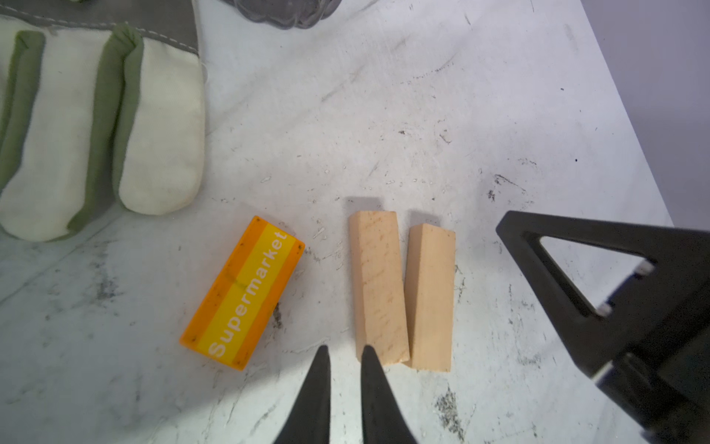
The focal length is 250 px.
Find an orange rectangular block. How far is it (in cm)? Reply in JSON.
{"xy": [241, 291], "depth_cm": 11.1}
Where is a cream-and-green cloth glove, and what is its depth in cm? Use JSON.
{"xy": [95, 126], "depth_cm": 10.5}
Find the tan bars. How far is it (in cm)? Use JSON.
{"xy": [379, 284], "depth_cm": 13.3}
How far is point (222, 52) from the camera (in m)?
0.144
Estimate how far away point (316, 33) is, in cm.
16.8
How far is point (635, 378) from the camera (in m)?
0.092
